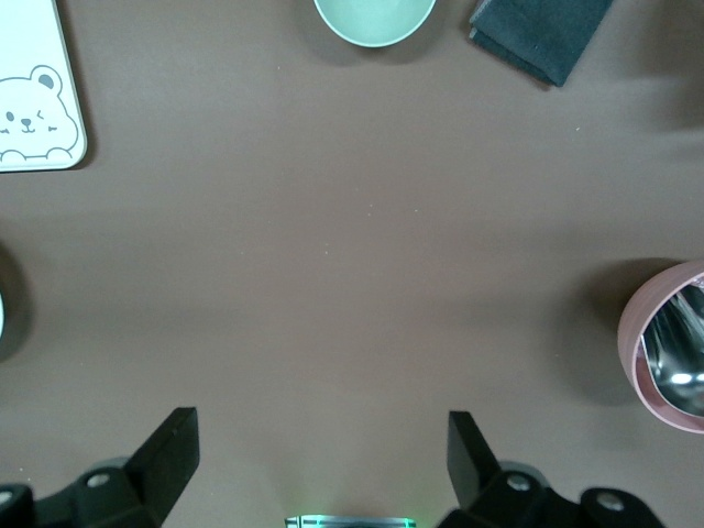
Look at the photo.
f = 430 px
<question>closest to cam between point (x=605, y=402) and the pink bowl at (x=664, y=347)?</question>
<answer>The pink bowl at (x=664, y=347).</answer>
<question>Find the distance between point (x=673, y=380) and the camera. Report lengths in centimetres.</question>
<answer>46.6 centimetres.</answer>
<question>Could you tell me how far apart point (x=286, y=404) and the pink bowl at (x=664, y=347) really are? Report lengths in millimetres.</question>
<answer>459 millimetres.</answer>
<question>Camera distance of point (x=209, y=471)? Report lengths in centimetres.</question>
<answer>61.5 centimetres.</answer>
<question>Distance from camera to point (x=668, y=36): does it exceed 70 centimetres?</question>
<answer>No.</answer>
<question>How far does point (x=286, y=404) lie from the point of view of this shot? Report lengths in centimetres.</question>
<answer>57.5 centimetres.</answer>
